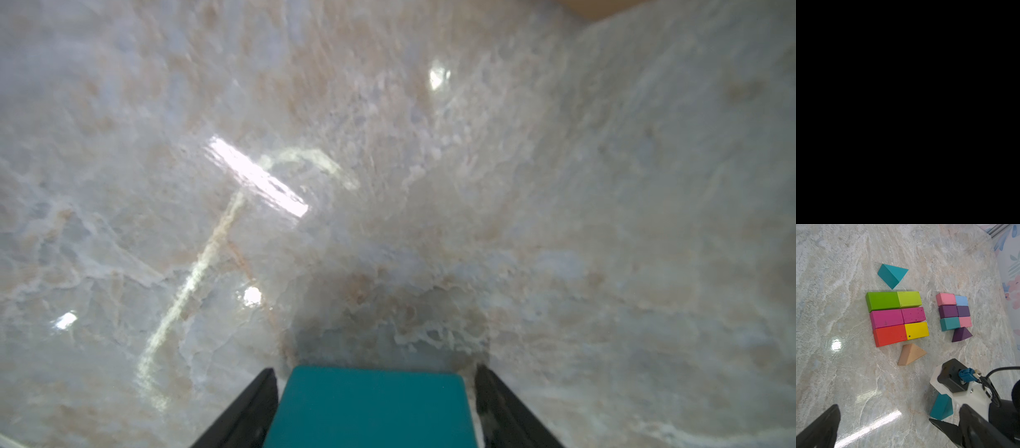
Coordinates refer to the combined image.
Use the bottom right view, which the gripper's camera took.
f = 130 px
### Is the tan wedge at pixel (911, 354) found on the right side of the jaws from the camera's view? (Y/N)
Y

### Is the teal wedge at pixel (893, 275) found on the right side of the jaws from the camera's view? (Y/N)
N

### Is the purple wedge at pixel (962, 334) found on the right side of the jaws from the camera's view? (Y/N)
Y

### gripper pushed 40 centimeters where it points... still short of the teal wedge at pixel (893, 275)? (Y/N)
N

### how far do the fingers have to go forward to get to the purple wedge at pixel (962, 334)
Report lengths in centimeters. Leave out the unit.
22.8

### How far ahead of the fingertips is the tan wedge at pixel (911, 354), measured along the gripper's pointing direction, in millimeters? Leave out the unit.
126

